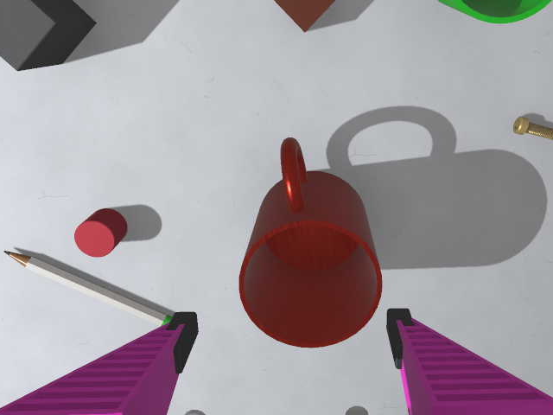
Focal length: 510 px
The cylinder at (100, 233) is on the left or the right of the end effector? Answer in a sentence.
The answer is left.
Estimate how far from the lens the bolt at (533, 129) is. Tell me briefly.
359 millimeters.
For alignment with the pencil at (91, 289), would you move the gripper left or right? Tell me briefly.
Left, judging by the image.
